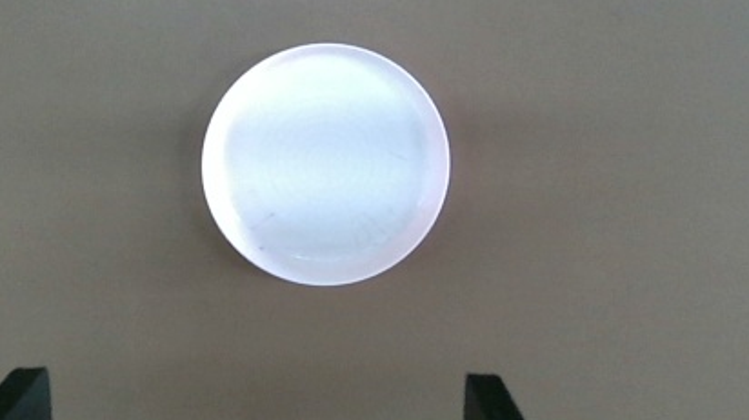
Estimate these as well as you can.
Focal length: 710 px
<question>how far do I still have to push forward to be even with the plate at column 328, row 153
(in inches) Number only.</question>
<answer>15</answer>
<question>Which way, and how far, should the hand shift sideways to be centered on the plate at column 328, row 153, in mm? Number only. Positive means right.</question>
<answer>+28</answer>
